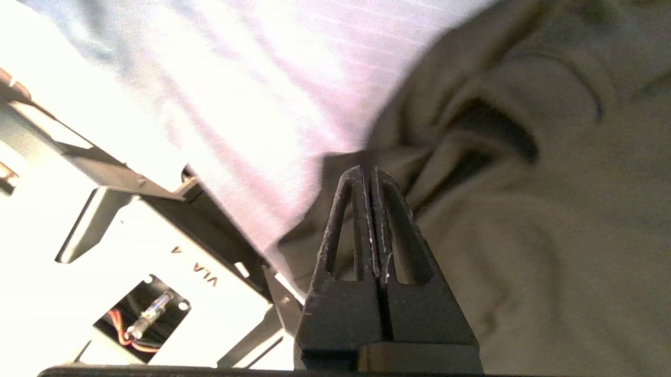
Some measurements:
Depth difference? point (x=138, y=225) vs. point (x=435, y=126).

7.8 inches

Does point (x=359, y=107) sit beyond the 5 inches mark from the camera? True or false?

true

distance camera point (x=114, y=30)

7.9 inches

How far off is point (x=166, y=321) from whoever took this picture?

15.8 inches

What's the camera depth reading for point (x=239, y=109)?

7.7 inches

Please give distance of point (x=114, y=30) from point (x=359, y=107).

6.1 inches

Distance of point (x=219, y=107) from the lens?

7.9 inches

